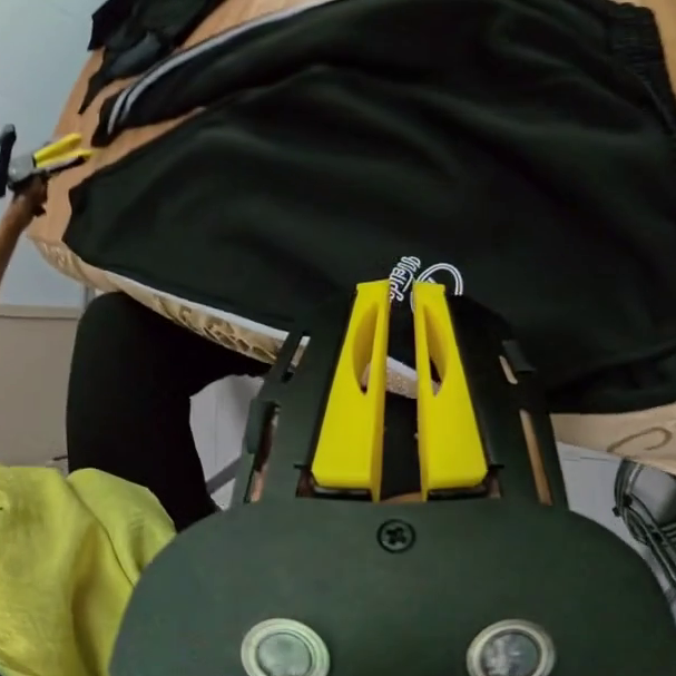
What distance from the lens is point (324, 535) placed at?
1.97 inches

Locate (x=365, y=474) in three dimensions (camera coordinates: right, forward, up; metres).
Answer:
(0.005, 0.063, -0.029)

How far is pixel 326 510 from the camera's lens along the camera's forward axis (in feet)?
0.175

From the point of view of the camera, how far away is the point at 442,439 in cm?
6.7

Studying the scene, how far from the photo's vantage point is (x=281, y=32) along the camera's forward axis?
0.148 metres

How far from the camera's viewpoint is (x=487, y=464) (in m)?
0.061

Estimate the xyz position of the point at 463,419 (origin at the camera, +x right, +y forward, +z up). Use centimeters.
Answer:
(2.9, 6.9, -2.0)

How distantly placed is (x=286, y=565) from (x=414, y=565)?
2.2 centimetres

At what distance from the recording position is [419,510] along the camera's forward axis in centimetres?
5.0

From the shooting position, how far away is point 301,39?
14.2 cm

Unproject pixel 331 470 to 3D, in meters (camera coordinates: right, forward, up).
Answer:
(-0.002, 0.065, -0.029)

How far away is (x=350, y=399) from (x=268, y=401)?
2.2cm

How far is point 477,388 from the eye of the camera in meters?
0.075

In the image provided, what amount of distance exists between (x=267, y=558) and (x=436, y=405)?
50mm

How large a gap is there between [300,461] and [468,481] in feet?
0.121

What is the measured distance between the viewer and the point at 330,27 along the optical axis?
0.435ft
